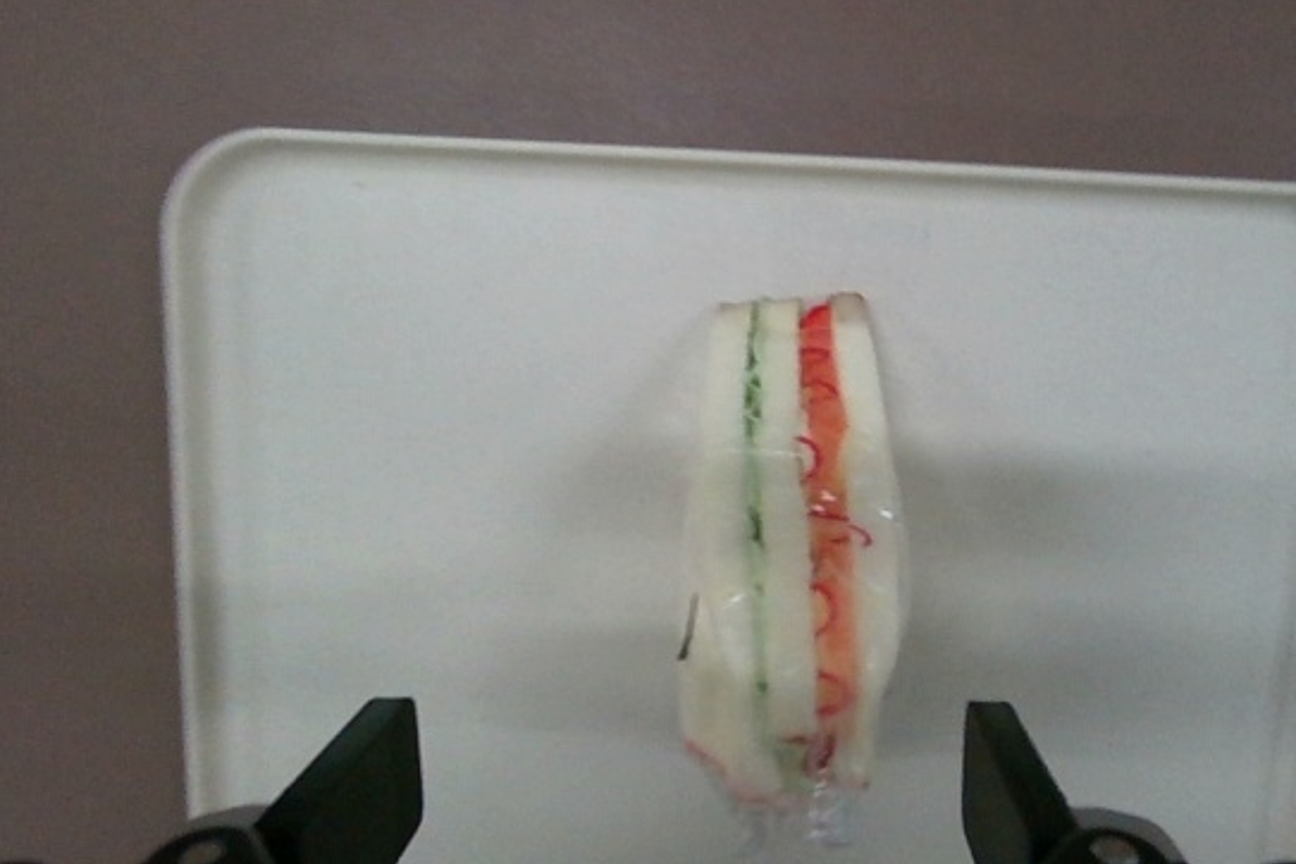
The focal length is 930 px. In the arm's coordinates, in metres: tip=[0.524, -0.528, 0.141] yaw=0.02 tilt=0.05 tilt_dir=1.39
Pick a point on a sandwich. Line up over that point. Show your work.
Sandwich: at (791, 547)
Where the gripper would land: (715, 596)
Error right in the image ≈ 0.019 m
Error up in the image ≈ 0.012 m
Image right, in the arm's axes = (cos(yaw), sin(yaw)) = (cos(0.02), sin(0.02)) = (1.000, 0.020)
Image up, in the arm's axes = (-sin(yaw), cos(yaw)) = (-0.020, 1.000)
Move = error right · image right + error up · image up = 0.019 · (1.000, 0.020) + 0.012 · (-0.020, 1.000) = (0.019, 0.012) m
Goal = tip + move = (0.524, -0.528) + (0.019, 0.012) = (0.543, -0.516) m
Distance to move = √(0.019² + 0.012²) = 0.022 m
Already lined up (within 0.02 m)? 0.022 ≥ 0.02, so no
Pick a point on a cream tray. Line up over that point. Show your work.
Cream tray: at (354, 430)
Where the gripper would land: (715, 596)
Error right in the image ≈ -0.118 m
Error up in the image ≈ 0.034 m
Image right, in the arm's axes = (cos(yaw), sin(yaw)) = (cos(0.02), sin(0.02)) = (1.000, 0.020)
Image up, in the arm's axes = (-sin(yaw), cos(yaw)) = (-0.020, 1.000)
Move = error right · image right + error up · image up = -0.118 · (1.000, 0.020) + 0.034 · (-0.020, 1.000) = (-0.119, 0.032) m
Goal = tip + move = (0.524, -0.528) + (-0.119, 0.032) = (0.405, -0.496) m
Distance to move = √((-0.119)² + 0.032²) = 0.123 m
Already lined up (within 0.02 m)? 0.123 ≥ 0.02, so no
